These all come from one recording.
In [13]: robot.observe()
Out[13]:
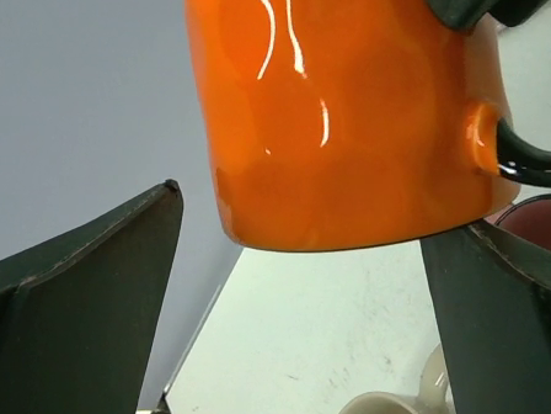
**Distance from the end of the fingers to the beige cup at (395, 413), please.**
about 218 millimeters

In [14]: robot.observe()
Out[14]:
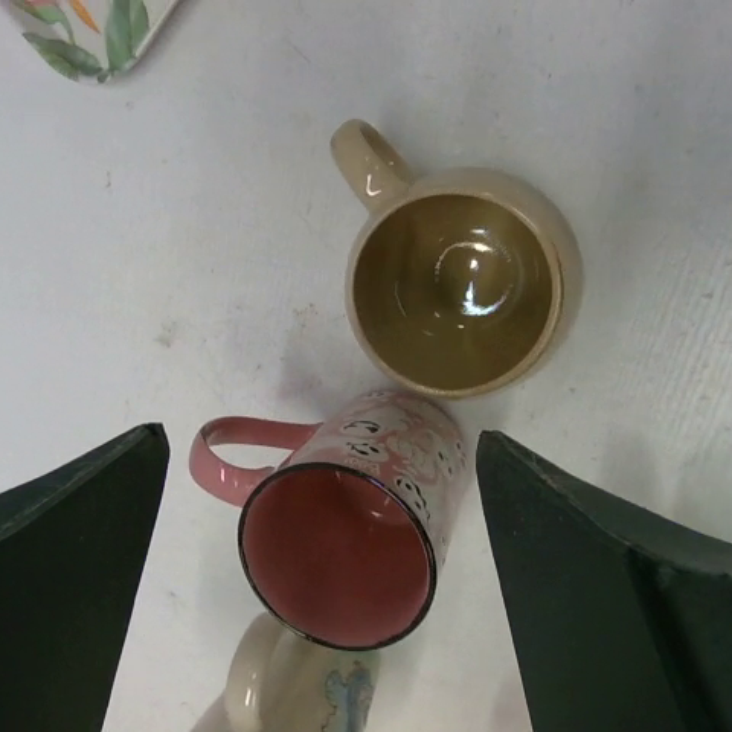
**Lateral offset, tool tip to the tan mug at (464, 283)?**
67 millimeters to the right

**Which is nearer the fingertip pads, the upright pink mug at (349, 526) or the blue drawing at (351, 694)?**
the upright pink mug

